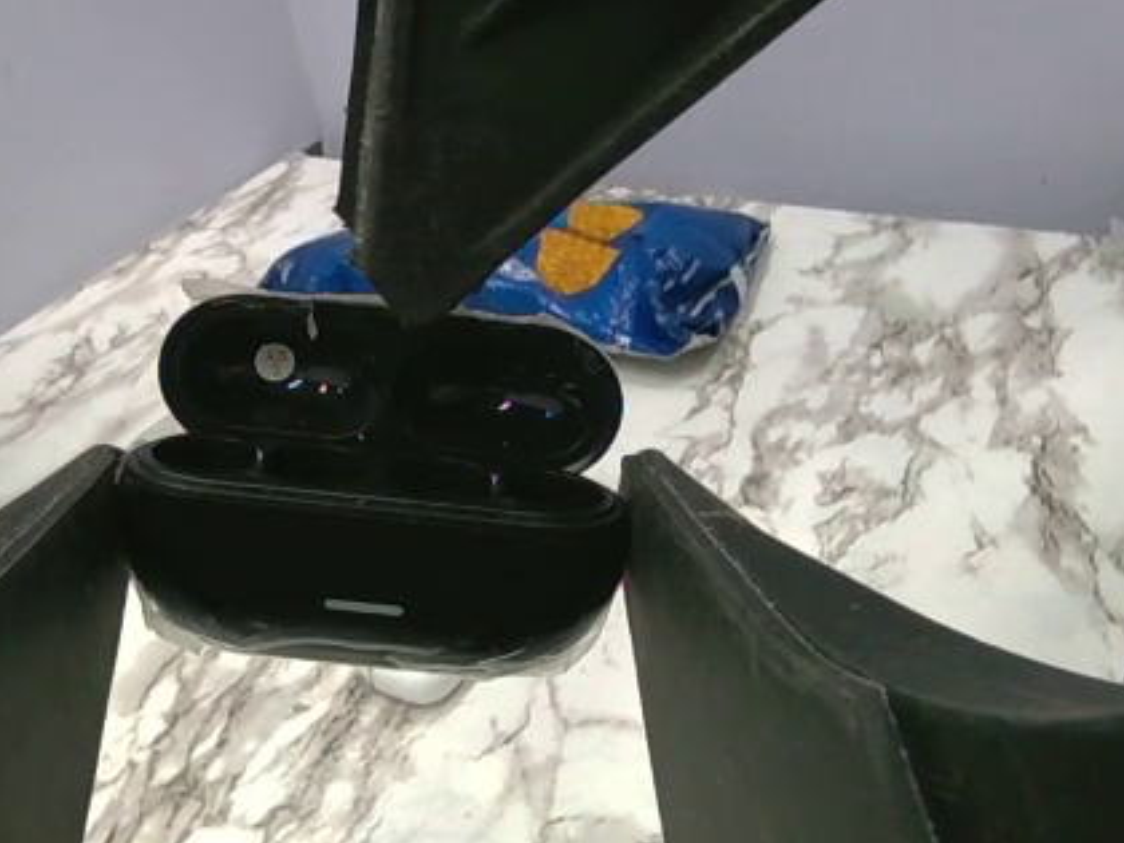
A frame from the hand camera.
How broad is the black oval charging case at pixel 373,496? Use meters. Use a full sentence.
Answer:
The breadth of the black oval charging case at pixel 373,496 is about 0.045 meters.
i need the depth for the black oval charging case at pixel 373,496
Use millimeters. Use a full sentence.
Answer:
The camera is separated from the black oval charging case at pixel 373,496 by 129 millimeters.
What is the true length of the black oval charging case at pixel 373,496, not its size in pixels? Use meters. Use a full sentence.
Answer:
The actual length of the black oval charging case at pixel 373,496 is close to 0.064 meters.
